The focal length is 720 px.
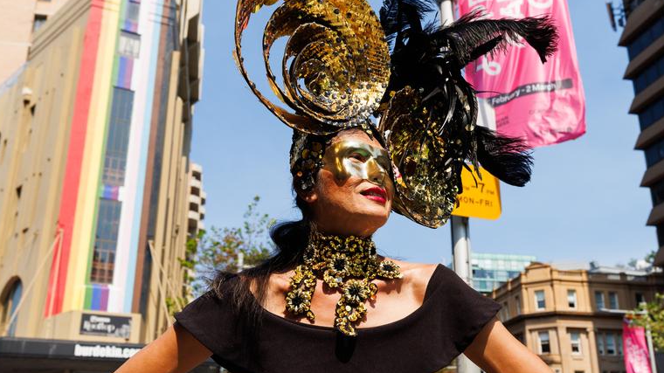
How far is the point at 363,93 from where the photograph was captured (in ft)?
8.17

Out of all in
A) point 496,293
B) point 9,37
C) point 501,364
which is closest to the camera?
point 501,364

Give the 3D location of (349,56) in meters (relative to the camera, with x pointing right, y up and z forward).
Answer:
(0.06, 0.46, 2.54)

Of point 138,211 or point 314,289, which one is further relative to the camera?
point 138,211

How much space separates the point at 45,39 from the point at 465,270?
2254 centimetres

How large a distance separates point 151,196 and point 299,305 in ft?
66.3

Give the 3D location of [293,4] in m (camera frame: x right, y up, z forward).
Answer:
(-0.13, 0.64, 2.53)

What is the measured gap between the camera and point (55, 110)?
22646mm

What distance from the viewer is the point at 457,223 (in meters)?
7.00

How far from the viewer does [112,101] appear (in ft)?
73.4

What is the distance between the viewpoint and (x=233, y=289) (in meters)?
2.22

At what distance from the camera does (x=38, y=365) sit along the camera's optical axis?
60.0ft

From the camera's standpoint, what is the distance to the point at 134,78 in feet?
75.0

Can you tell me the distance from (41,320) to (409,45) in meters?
19.1

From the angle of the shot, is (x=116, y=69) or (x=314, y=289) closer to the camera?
(x=314, y=289)

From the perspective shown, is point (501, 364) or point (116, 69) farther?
point (116, 69)

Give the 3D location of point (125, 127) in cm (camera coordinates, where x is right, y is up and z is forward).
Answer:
(-623, 180, 2219)

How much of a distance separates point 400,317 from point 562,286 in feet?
189

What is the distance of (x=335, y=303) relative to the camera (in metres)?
2.21

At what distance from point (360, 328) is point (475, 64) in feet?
4.39

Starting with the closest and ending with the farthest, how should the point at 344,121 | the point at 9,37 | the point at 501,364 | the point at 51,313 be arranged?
the point at 501,364 < the point at 344,121 < the point at 51,313 < the point at 9,37

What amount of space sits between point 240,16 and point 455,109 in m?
0.83

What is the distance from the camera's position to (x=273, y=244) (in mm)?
2611
